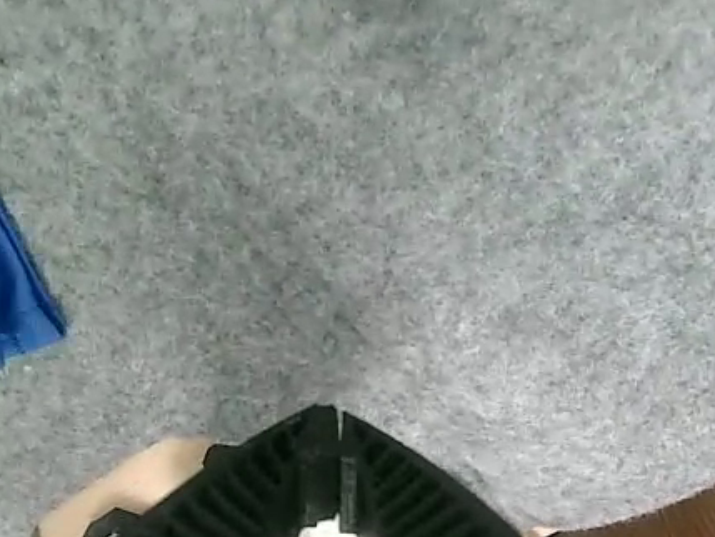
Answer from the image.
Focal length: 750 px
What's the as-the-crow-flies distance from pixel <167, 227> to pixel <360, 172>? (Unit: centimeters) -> about 5.4 cm
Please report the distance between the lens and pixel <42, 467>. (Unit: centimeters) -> about 23.8 cm
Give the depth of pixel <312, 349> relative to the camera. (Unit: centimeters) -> about 21.2 cm
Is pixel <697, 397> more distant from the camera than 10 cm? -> yep
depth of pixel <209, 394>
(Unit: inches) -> about 8.7 in
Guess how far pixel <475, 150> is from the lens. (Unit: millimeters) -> about 184 mm
